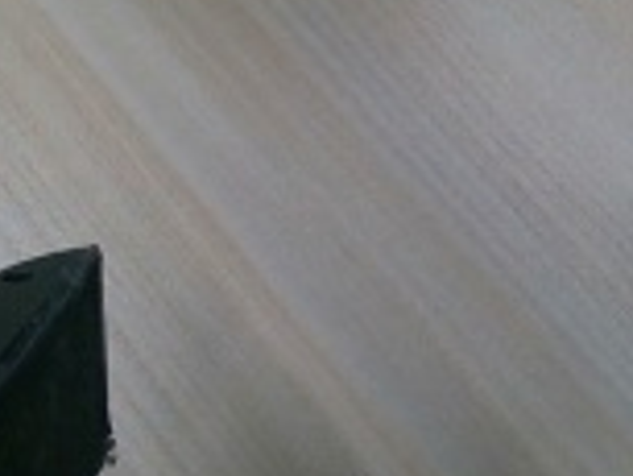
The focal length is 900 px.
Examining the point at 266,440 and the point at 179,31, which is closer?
the point at 266,440

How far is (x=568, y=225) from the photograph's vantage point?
0.15 m

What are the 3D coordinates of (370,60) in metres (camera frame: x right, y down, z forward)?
(0.010, -0.031, 0.158)

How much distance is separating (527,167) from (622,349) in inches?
1.33

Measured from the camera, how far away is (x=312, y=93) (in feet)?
0.51

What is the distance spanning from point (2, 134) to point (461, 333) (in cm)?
8.3

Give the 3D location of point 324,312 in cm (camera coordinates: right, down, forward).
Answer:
(0.1, 1.2, 14.4)

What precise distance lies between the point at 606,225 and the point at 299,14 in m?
0.07

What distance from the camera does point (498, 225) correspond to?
0.15 metres

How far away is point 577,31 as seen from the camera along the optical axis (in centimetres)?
16.0

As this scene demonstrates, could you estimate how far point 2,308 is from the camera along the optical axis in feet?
0.27

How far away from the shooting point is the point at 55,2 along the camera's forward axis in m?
0.16

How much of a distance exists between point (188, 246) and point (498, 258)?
0.167ft

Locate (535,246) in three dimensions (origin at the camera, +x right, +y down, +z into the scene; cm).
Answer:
(3.6, 0.1, 14.8)

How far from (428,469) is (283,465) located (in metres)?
0.02

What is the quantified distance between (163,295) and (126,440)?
0.02 meters

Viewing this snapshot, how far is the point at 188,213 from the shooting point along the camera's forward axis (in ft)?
0.49

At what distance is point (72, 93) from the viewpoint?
155 millimetres

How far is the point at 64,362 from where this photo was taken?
0.279 ft
